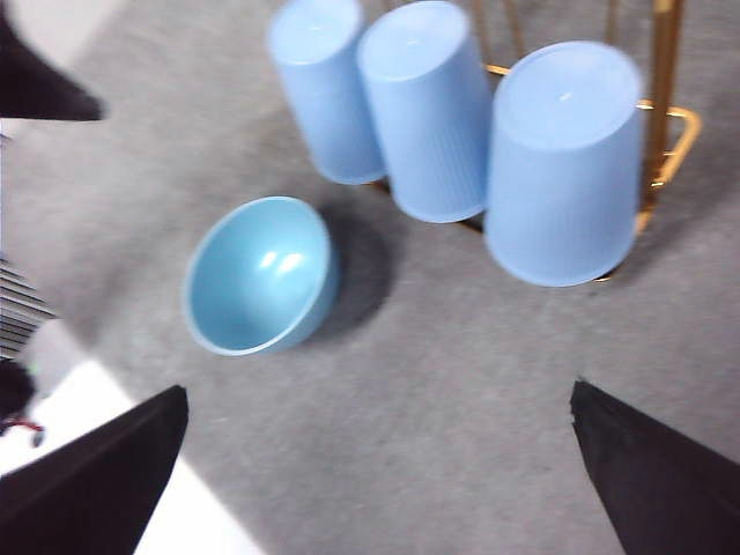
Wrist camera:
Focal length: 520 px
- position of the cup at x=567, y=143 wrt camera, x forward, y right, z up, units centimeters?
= [20.8, 7.5, 5.3]
